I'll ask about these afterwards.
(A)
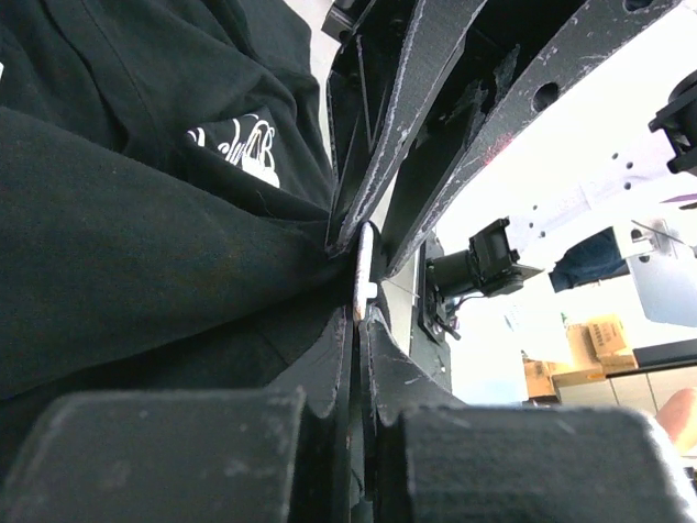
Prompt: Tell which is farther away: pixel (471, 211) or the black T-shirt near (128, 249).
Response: Pixel (471, 211).

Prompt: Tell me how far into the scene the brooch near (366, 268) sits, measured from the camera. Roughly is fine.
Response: 13cm.

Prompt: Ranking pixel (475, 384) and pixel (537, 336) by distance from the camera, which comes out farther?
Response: Pixel (537, 336).

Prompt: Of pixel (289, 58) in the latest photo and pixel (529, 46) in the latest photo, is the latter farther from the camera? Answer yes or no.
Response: No.

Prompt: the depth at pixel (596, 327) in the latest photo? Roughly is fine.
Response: 371cm.

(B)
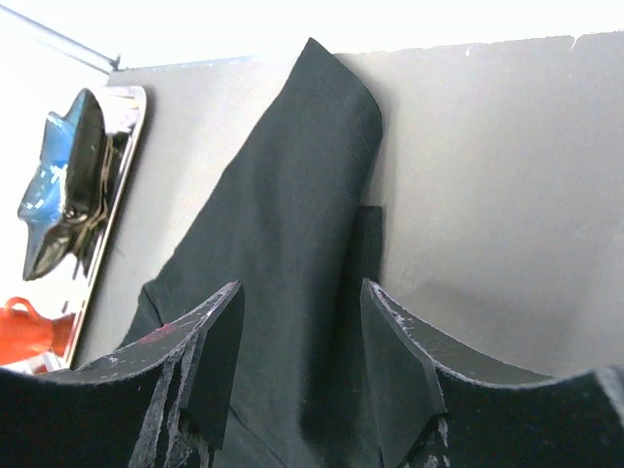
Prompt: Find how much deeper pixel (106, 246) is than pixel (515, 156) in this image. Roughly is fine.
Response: 24cm.

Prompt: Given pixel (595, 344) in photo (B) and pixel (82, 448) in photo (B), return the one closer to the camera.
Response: Pixel (82, 448) in photo (B).

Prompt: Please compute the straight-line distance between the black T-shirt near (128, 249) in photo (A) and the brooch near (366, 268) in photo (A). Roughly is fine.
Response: 8cm.

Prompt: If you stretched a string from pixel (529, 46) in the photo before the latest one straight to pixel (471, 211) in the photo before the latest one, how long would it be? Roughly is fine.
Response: 82cm.

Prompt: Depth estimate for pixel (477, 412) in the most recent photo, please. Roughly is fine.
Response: 5cm.

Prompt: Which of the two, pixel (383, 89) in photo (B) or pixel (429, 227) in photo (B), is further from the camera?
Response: Pixel (383, 89) in photo (B).

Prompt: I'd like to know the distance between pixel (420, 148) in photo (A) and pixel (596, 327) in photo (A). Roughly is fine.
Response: 419cm.

